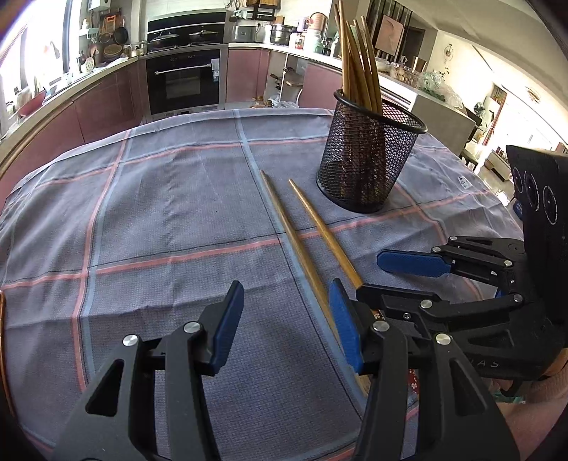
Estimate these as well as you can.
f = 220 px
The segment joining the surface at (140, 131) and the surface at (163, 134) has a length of 1.9 inches.
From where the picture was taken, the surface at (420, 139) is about 15.4 inches away.
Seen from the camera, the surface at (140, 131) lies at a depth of 9.5 inches.
